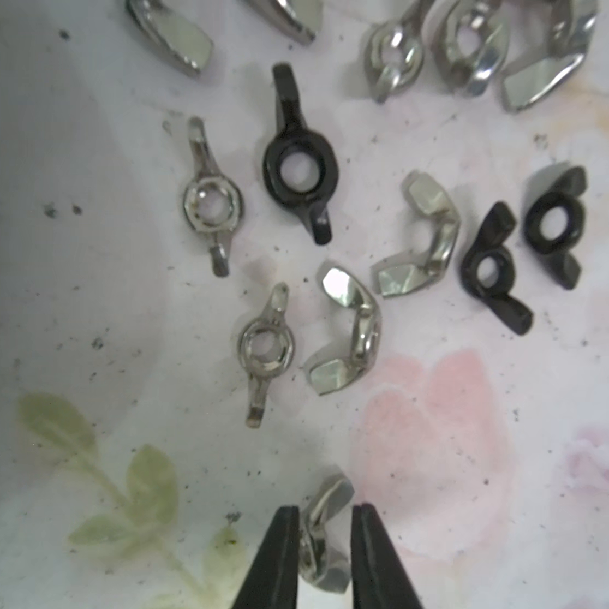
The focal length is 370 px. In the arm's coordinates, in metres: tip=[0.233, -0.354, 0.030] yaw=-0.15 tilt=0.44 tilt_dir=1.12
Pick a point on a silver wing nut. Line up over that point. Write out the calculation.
Silver wing nut: at (321, 538)
Where the gripper would land: (320, 499)
Gap right in the picture ~ 0.001 m
Gap up in the picture ~ -0.011 m
Picture right, in the arm's axes = (cos(yaw), sin(yaw)) = (cos(-0.15), sin(-0.15)) = (0.989, -0.149)
Picture up, in the arm's axes = (-sin(yaw), cos(yaw)) = (0.149, 0.989)
Move = gap right * picture right + gap up * picture up = 0.001 * (0.989, -0.149) + (-0.011) * (0.149, 0.989) = (-0.001, -0.011) m
New position = tip + move = (0.233, -0.354) + (-0.001, -0.011) = (0.232, -0.365) m
Distance to move = sqrt((-0.001)**2 + (-0.011)**2) = 0.011 m
Lined up to begin with (within 0.02 m)? 0.011 < 0.02, so yes
